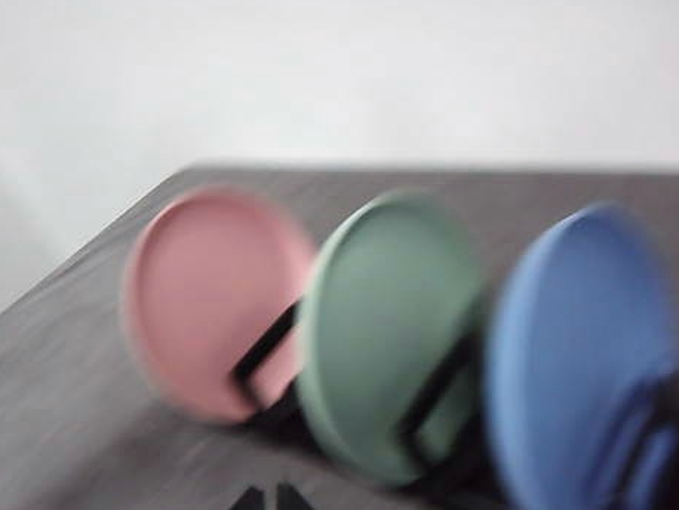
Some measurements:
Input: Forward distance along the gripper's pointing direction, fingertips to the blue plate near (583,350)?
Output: 26.8 centimetres.
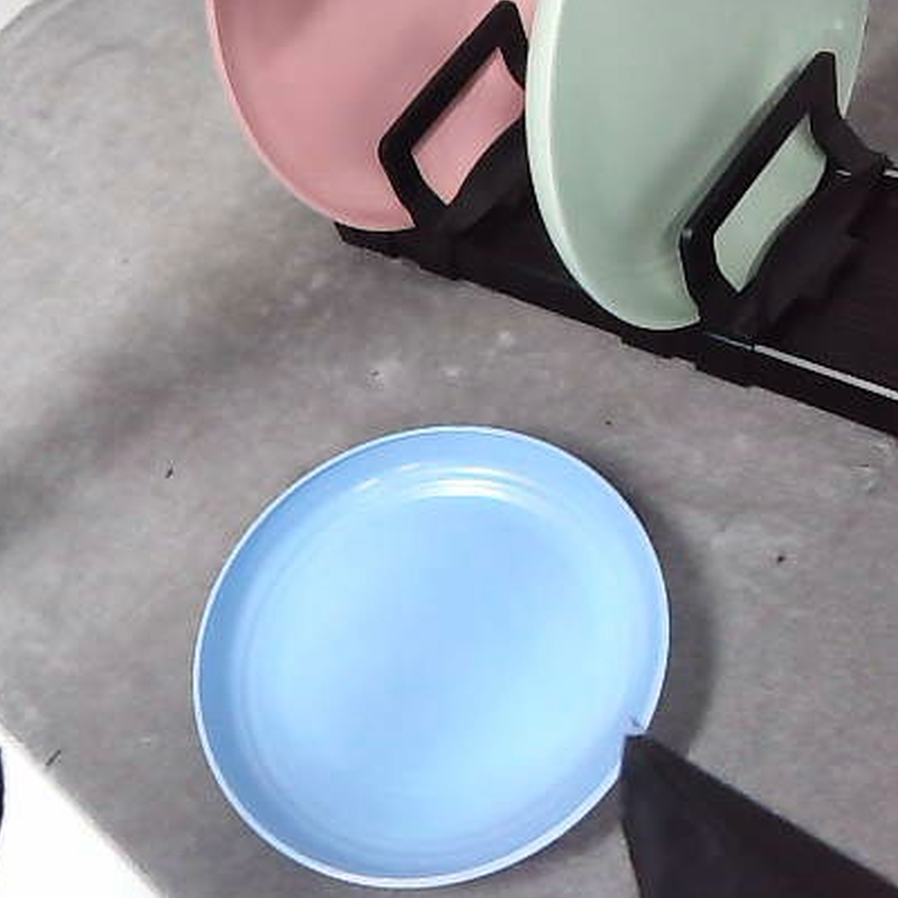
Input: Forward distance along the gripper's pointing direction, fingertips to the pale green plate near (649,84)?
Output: 31.6 centimetres.
